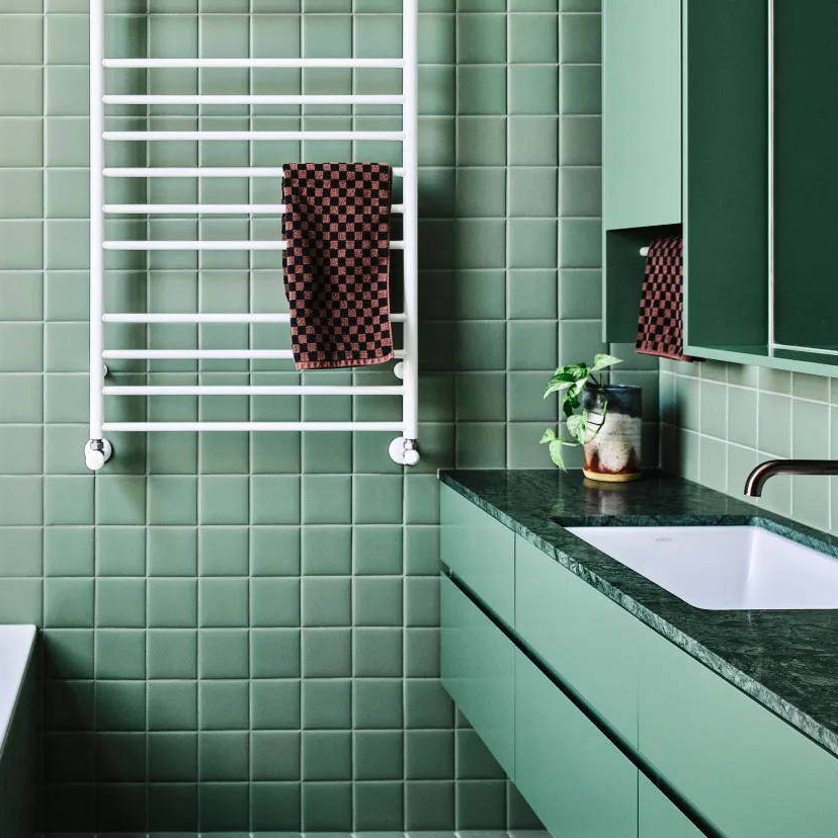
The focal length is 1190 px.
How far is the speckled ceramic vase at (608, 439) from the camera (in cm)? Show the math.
Edges: (612, 384), (612, 482)
True span ≈ 19.8 cm
Span in the image = 482 − 384 = 98 px
Distance from the camera = focal length × true span / span in the image = 1190 × 19.8 / 98 = 240.4 cm
